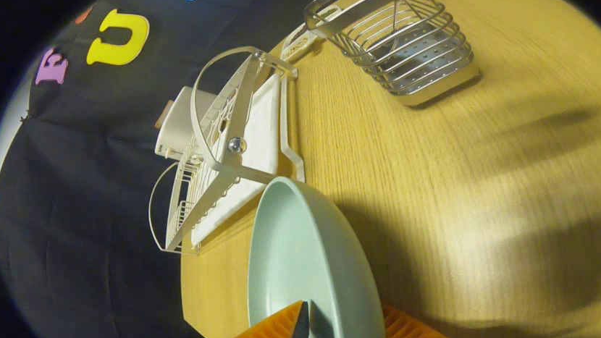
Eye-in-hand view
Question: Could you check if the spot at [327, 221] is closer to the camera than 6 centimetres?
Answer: No.

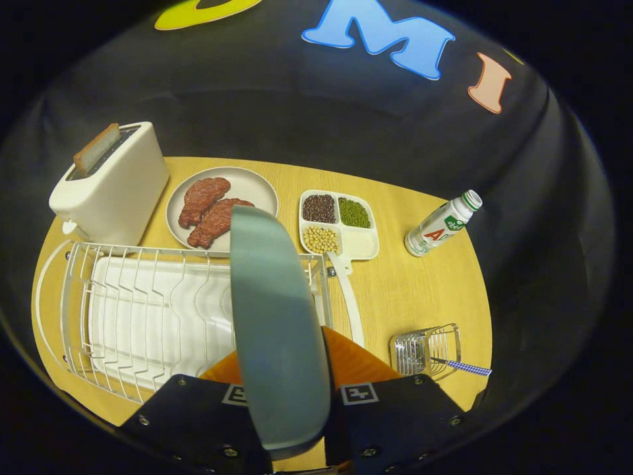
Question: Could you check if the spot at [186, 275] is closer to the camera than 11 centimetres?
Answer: No.

